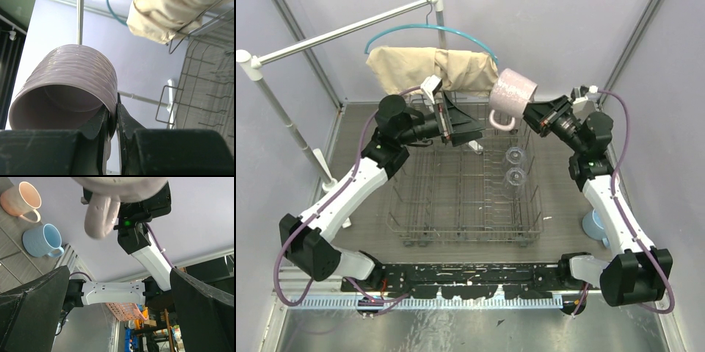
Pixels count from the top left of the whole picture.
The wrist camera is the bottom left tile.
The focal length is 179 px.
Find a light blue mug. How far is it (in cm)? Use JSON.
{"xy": [44, 240], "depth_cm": 57.0}
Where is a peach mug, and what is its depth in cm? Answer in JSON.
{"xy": [21, 199], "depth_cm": 52.7}
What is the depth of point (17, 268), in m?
0.538
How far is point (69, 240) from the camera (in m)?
0.839
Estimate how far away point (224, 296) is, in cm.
8.6
